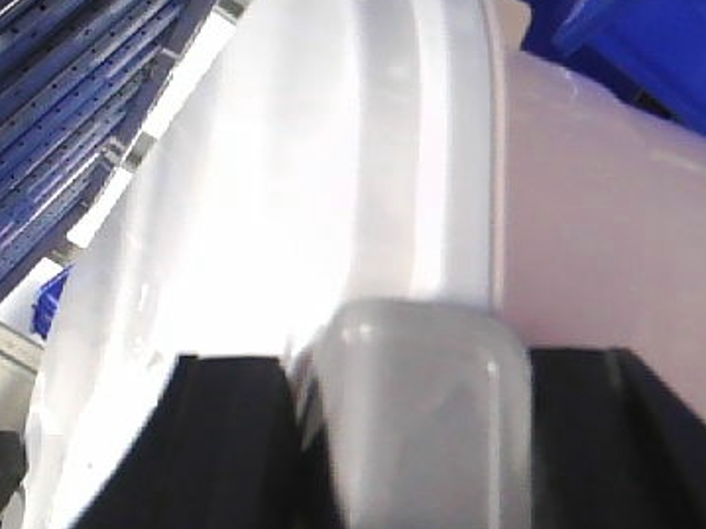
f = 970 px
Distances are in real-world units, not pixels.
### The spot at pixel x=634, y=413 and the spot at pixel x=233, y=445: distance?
~3.8 centimetres.

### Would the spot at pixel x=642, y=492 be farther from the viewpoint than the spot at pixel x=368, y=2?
No.

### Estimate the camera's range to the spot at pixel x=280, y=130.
~14.7 centimetres.

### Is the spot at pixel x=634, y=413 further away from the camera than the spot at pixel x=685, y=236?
No.

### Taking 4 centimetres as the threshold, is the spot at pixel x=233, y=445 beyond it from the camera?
Yes.

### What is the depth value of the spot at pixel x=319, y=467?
~9.9 centimetres.

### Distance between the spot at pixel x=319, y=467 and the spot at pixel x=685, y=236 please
~7.5 centimetres.

